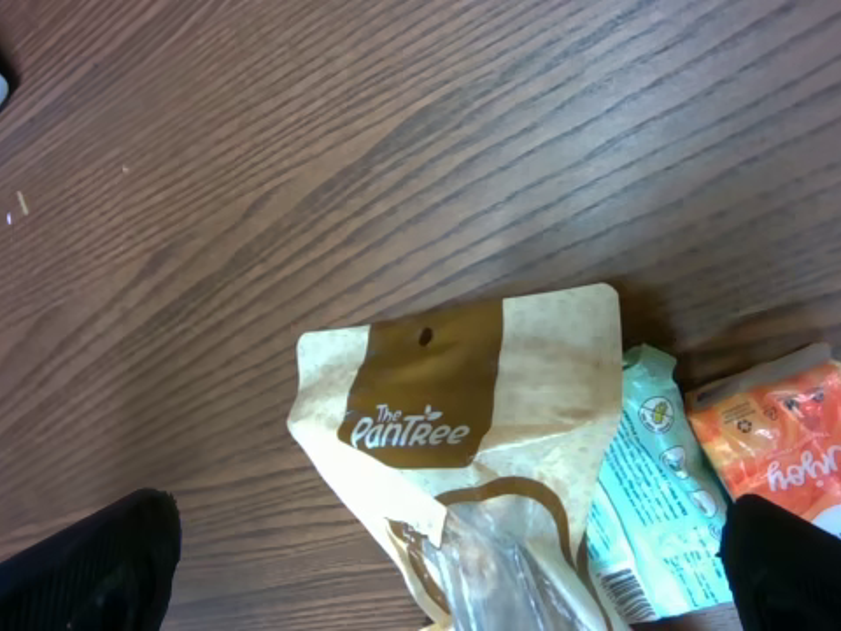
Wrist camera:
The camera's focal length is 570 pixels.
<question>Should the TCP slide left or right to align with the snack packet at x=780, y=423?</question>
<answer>right</answer>
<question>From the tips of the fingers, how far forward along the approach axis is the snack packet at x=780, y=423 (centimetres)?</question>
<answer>8.4</answer>
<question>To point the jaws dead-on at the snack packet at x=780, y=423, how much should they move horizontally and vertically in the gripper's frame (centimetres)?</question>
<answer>right 10.7 / down 4.0</answer>
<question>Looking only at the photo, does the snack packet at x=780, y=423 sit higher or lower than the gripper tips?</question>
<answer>higher</answer>
